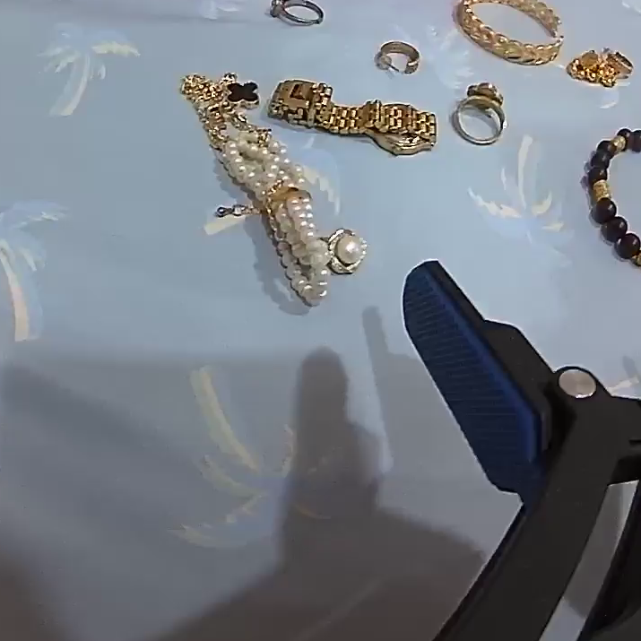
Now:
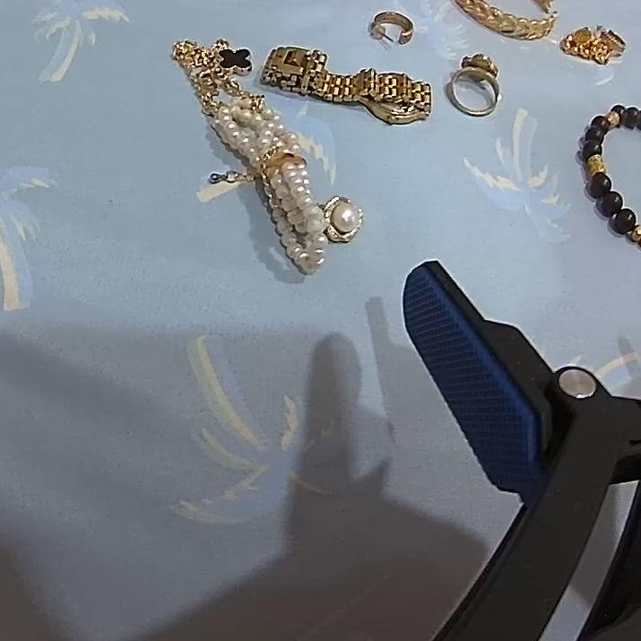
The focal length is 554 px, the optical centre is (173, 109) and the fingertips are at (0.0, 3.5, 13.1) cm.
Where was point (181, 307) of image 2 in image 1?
[186, 338]
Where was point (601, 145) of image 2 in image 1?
[606, 170]
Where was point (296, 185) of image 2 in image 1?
[300, 219]
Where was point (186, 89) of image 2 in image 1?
[194, 122]
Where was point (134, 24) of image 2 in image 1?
[143, 58]
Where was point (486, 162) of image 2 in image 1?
[490, 191]
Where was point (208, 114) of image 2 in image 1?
[215, 148]
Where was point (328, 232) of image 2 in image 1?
[332, 264]
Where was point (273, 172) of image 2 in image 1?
[278, 206]
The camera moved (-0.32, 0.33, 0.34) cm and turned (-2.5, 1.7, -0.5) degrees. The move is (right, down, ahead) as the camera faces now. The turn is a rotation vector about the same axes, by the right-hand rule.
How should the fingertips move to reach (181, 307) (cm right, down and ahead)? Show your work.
Match in image 1: (186, 338)
Lens distortion: significant, but it mostly cancels in the depth
Corrected for the turn = (186, 338) rotated by (2.5, -1.7, 0.5) degrees = (168, 310)
Disparity in x = 168 - 181 = -13 px
Pixels from centre = 168 - 173 = -5 px
Depth = (focal length * move right - pixels from centre * move ahead) / disparity = (554 * (-0.32) - (-5) * 0.34) / (-13) = (-177.28 - (-1.7)) / (-13) = -175.58 / (-13) = 13.5 cm
Right of the camera: about 0.2 cm
Down from the camera: about 5.1 cm
Offset = (right, down, depth) - fingertips = (0.2, 5.1, 13.5) - (0.0, 3.5, 13.1) = (0.2, 1.6, 0.4) cm
Is that point where the fingertips would close? maybe
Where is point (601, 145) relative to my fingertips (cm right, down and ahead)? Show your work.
Match in image 1: (606, 170)
Lens distortion: too large to triangulate
Estimated depth: about 16.0 cm
Right of the camera: about 15.9 cm
Down from the camera: about 1.4 cm
Offset = (right, down, depth) - fingertips = (15.9, 1.4, 16.0) - (0.0, 3.5, 13.1) = (15.9, -2.1, 2.9) cm
Is that point where the fingertips would close? no
